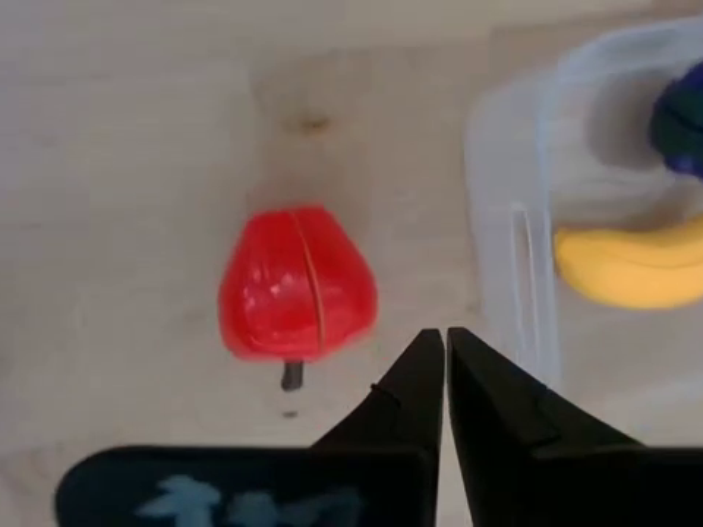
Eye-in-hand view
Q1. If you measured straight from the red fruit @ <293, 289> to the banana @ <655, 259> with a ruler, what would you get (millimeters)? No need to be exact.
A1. Approximately 147 mm

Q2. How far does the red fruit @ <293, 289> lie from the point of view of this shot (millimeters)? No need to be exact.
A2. Approximately 158 mm

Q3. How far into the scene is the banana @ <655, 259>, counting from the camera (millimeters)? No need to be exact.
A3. Approximately 185 mm

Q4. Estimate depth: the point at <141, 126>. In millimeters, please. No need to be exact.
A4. Approximately 183 mm

